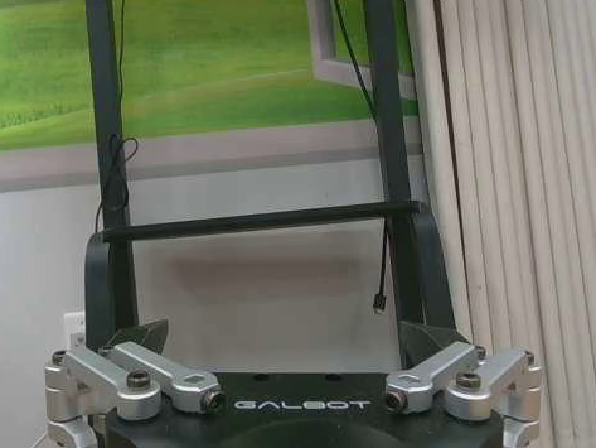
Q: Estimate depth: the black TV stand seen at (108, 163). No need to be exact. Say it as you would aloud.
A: eight hundred fifty-three millimetres
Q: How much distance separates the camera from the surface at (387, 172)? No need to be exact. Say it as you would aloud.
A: nine hundred fourteen millimetres
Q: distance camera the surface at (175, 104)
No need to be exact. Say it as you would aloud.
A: nine hundred ninety-nine millimetres
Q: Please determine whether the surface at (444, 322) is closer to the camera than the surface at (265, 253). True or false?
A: true
